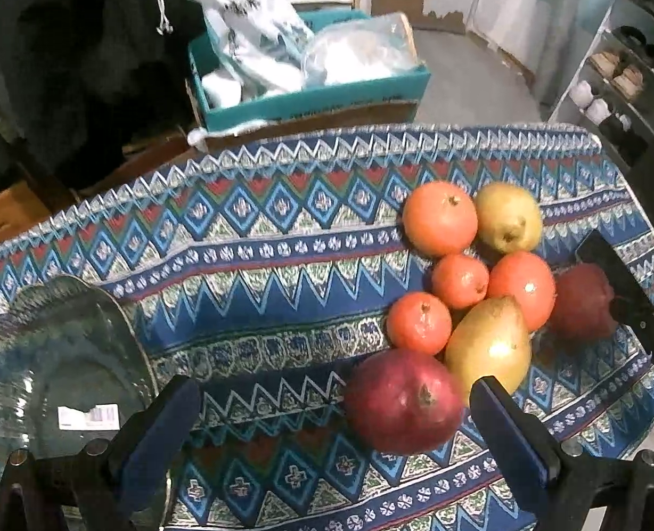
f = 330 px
(1) Of the dark red apple at (401, 401) and pixel (390, 276), which sits deeper in the scene?
(A) the dark red apple at (401, 401)
(B) pixel (390, 276)
Solution: B
(2) How far are the dark red apple at (401, 401) and pixel (311, 166) from each other?
(A) 21.4 cm
(B) 42.6 cm
(C) 84.8 cm
Solution: A
(3) Find how much deeper pixel (606, 228) is than pixel (73, 238) in this image.
(A) 5.6 cm
(B) 3.2 cm
(C) 10.0 cm
(D) 1.8 cm
Solution: A
(4) What's the as-the-crow-flies distance from pixel (95, 257) to pixel (469, 263)?
(A) 21.1 cm
(B) 9.1 cm
(C) 13.9 cm
(D) 32.1 cm
Solution: D
(5) What depth would a depth sensor at the camera report for pixel (95, 257)?
(A) 97.8 cm
(B) 24.6 cm
(C) 12.4 cm
(D) 49.1 cm
Solution: B
(6) Please identify which of pixel (469, 263) and pixel (260, 165) is nearest the camera.
(A) pixel (469, 263)
(B) pixel (260, 165)
Solution: A
